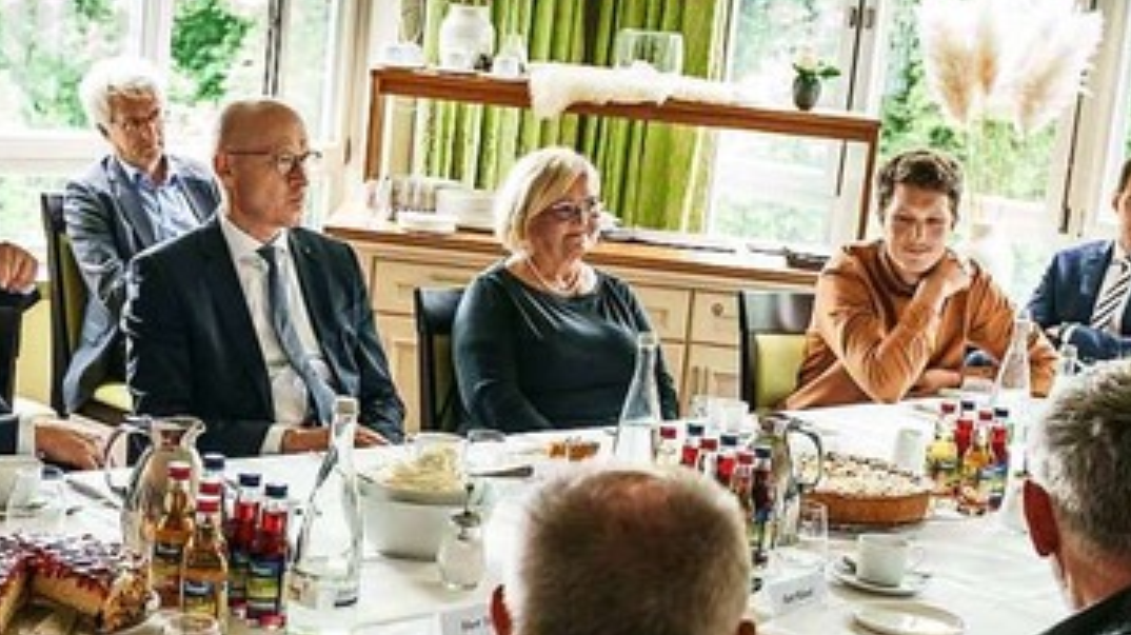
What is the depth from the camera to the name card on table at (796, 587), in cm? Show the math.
Edges: (757, 602), (825, 571)
Actual span parallel to the image plane ≈ 10.0 cm
Apparent span = √((825 − 757)² + (602 − 571)²) = 75 px
Focal length ≈ 1980 px
Depth = focal length × actual span / apparent span = 1980 × 10.0 / 75 = 264.0 cm
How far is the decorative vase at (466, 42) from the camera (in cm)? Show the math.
Edges: (465, 3), (465, 72)
Actual span parallel to the image plane ≈ 20.8 cm
Apparent span = 72 − 3 = 69 px
Depth = focal length × actual span / apparent span = 1980 × 20.8 / 69 = 596.9 cm
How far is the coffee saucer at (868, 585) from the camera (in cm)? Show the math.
Edges: (828, 570), (924, 587)
Actual span parallel to the image plane ≈ 13.8 cm
Apparent span = √((924 − 828)² + (587 − 570)²) = 97 px
Depth = focal length × actual span / apparent span = 1980 × 13.8 / 97 = 281.7 cm
